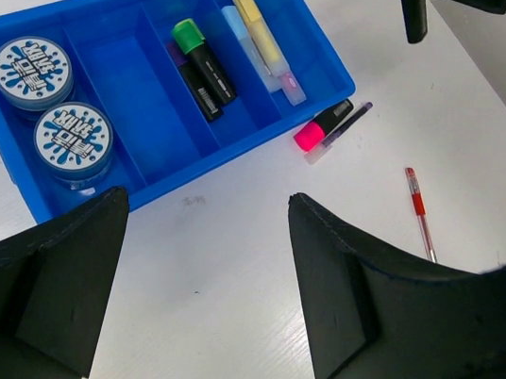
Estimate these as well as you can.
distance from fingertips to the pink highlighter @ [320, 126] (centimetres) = 35.3
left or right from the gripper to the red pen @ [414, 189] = right
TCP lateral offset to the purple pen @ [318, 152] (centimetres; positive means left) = -12.9
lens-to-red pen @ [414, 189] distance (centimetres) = 50.4
